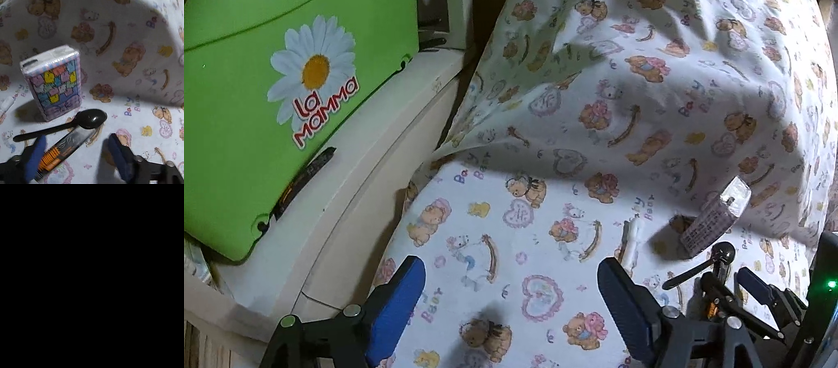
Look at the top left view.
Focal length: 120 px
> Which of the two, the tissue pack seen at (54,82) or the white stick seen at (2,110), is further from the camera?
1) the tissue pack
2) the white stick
2)
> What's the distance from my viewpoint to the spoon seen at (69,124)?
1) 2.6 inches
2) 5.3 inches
2)
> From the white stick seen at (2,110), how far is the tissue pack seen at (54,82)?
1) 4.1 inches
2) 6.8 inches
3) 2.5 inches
1)
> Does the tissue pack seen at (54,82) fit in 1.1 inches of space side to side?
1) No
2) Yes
1)
